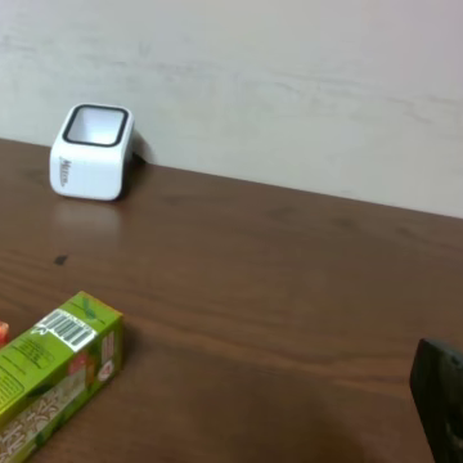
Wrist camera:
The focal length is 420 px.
Q: Which half of the photo, right or left, would you crop off to keep the white scanner at (91, 143)? Return JSON.
A: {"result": "right"}
Q: After mirroring the image top-to-bottom, is the white scanner at (91, 143) on the right or left side? Return JSON.
A: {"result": "left"}
